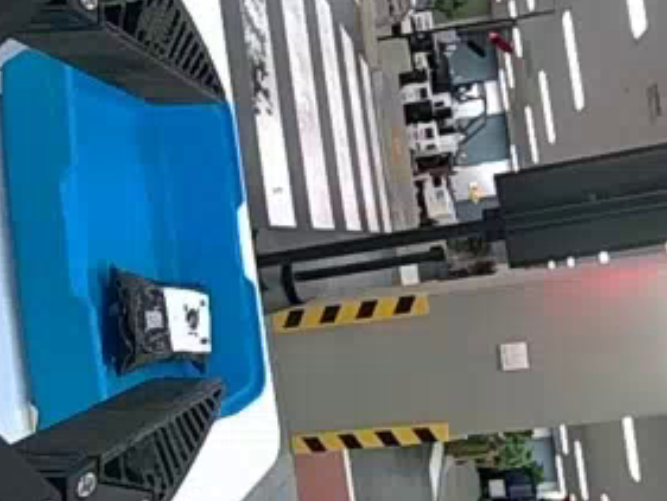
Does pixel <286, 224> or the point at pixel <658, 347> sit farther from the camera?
Pixel <286, 224>
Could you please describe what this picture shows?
A sideways view shows a black packet with a white label in a blue tray between two black gripper fingers, with a striped crossing, a grey wall or pillar and an indoor space with ceiling lights beyond.
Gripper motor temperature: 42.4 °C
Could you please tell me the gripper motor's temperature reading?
The gripper motor temperature is 42.4 °C.
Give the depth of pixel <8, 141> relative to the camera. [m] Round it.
0.4 m
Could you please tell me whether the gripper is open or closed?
It is open.
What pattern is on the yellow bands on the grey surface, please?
Black diagonal stripes.
